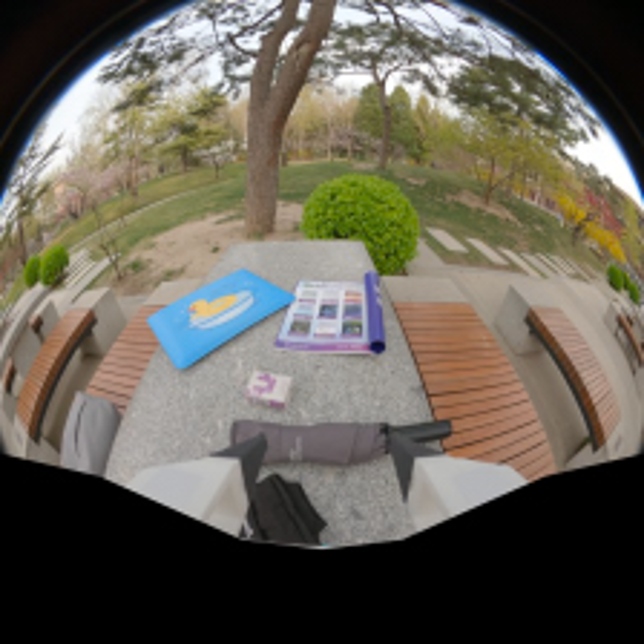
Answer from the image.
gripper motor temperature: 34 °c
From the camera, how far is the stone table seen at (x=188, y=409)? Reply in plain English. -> I'd say 388mm.
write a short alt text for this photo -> fisheye view of assorted items on an outdoor table among trees.
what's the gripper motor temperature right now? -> 34 °c
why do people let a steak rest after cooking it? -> resting helps the meat hold onto its juices when you cut it.
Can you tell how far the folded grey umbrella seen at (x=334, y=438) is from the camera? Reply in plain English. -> Looks like 315mm.
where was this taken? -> outdoors in a park
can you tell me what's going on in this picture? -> a gripper is held over a stone table in a park, with a folded umbrella, a small box, a blue folder with a duck on it and a colorful booklet laid out on top.
